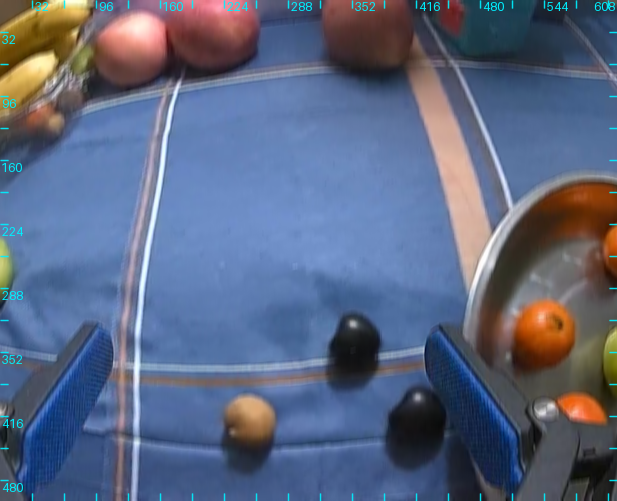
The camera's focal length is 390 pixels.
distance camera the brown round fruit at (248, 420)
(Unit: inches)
6.8 in.
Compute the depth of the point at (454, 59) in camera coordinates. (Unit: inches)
11.6 in.
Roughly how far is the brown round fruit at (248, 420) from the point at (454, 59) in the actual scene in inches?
12.4 in.
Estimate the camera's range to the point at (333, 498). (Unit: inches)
6.7 in.
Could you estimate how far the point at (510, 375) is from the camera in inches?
7.5 in.
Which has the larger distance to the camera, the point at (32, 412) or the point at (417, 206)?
The point at (417, 206).
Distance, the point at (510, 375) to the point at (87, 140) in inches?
14.0 in.
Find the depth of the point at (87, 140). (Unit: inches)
11.1 in.
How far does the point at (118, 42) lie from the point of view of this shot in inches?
10.5 in.
